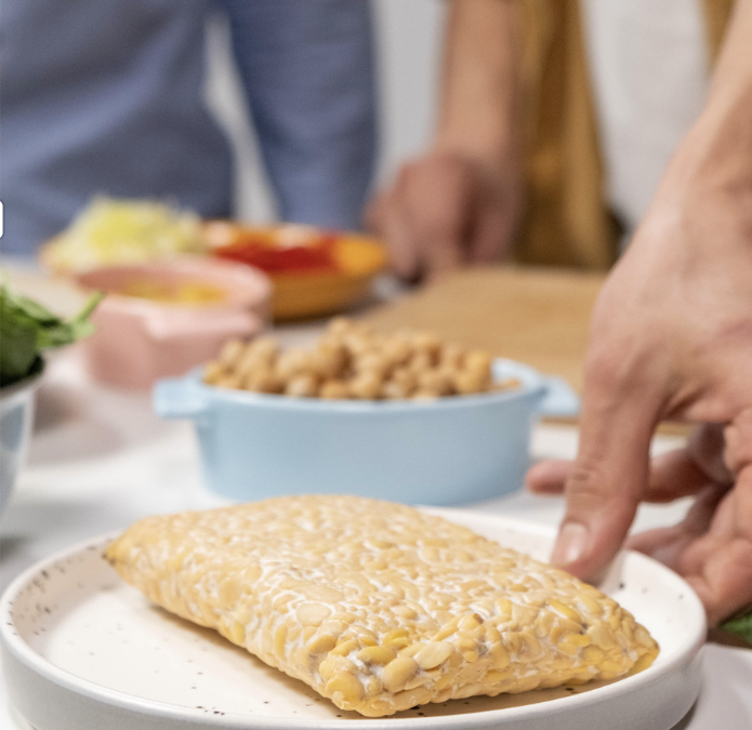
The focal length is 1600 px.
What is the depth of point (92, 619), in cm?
47.4
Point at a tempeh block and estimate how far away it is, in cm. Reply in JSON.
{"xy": [379, 599], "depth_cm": 43.5}
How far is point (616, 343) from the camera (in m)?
0.518
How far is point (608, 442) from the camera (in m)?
0.514
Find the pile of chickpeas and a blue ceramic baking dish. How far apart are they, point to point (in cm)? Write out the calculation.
Pile of chickpeas: at (355, 366), depth: about 62.7 cm
Blue ceramic baking dish: at (365, 441), depth: about 59.2 cm
Gap across the image: about 2.8 cm
Depth gap = 62.7 - 59.2 = 3.5 cm
Distance = sqrt(gap across the image^2 + depth gap^2) = sqrt(2.8^2 + 3.5^2) = 4.5 cm
